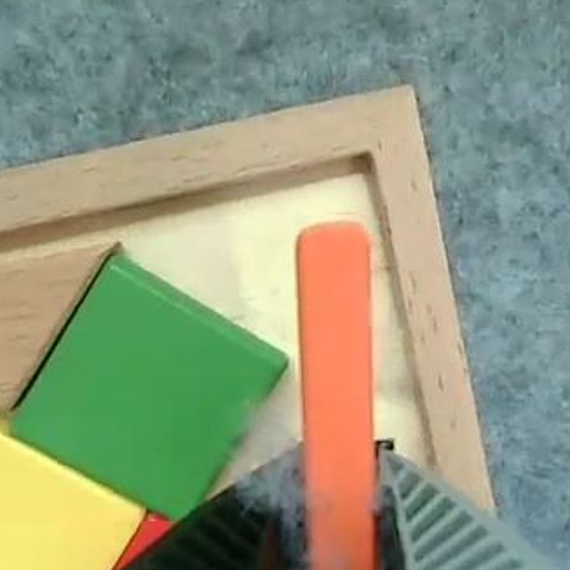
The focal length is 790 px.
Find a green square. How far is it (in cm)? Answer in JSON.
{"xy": [145, 393], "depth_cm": 13.6}
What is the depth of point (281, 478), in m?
0.116
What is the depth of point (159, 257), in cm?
14.0
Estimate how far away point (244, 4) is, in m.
0.139
